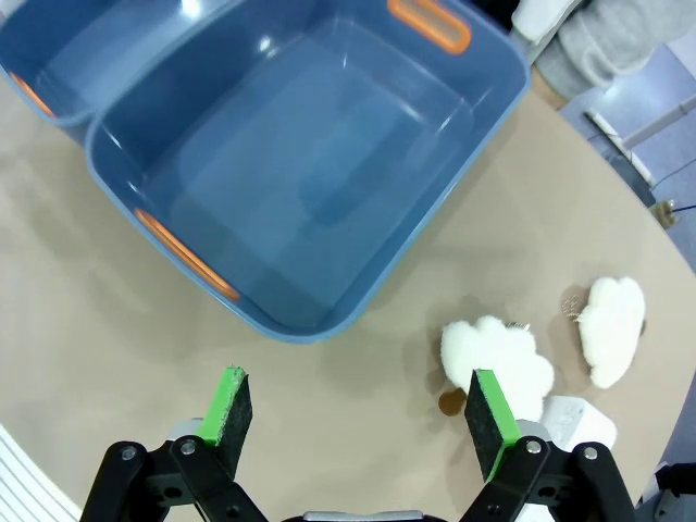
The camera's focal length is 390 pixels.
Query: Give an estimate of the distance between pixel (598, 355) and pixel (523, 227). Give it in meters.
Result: approx 0.136 meters
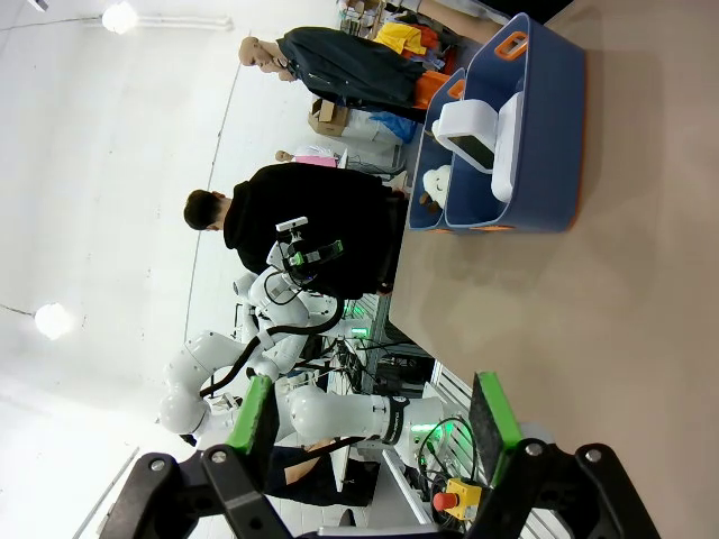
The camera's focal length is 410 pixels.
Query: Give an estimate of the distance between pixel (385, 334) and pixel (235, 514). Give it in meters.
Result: approx 2.030 meters
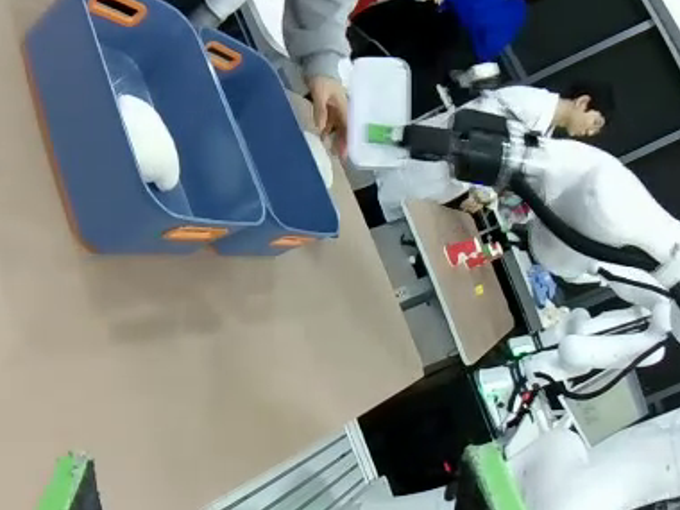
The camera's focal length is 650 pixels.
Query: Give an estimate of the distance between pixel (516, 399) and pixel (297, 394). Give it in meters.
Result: approx 1.562 meters
